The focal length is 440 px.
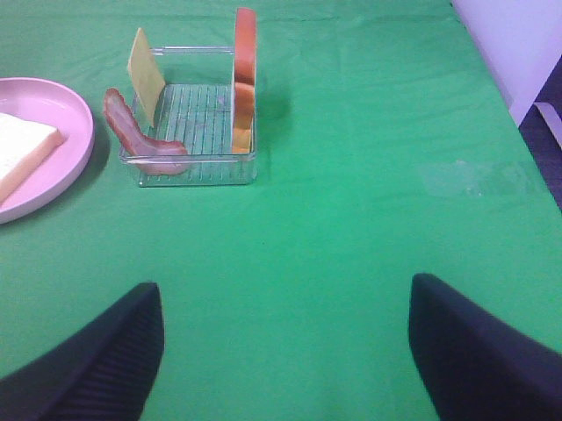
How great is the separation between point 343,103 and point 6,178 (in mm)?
378

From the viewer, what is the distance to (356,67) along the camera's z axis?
0.600m

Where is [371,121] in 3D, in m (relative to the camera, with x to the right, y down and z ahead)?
(0.109, -0.088, 0.529)

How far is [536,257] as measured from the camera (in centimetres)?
41.2

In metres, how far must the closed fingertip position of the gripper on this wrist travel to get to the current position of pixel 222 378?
0.243

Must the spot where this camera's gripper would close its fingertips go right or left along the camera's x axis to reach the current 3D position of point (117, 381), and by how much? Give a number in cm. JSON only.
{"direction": "left", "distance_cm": 3.3}

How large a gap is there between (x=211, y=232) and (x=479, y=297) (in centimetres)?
24.7

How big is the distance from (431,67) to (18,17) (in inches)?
23.56

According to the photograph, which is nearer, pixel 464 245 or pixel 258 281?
pixel 258 281

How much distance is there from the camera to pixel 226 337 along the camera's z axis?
0.354 metres

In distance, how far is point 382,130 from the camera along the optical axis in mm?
519

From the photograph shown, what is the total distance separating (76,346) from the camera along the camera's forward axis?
84mm

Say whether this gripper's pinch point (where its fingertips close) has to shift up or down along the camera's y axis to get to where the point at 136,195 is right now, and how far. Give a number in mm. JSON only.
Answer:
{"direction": "up", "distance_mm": 31}

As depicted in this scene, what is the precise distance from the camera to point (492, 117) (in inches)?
21.28

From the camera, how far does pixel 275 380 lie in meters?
0.334

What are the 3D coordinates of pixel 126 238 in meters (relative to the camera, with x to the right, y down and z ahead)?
(-0.144, 0.041, 0.412)

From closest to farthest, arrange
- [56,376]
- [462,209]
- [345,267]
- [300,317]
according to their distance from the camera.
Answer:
[56,376], [300,317], [345,267], [462,209]

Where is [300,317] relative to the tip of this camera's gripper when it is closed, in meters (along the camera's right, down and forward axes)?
(0.016, 0.071, 0.246)

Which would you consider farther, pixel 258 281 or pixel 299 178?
pixel 299 178

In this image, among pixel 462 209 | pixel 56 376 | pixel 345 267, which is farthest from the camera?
pixel 462 209

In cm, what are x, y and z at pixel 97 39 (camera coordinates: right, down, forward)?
(-25.7, -21.7, 61.9)

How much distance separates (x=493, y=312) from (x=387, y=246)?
0.102 m

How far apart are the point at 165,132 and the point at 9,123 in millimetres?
157

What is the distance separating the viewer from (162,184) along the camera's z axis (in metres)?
0.452

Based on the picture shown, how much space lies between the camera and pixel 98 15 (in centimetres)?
66.1

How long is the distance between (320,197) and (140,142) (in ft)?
0.613
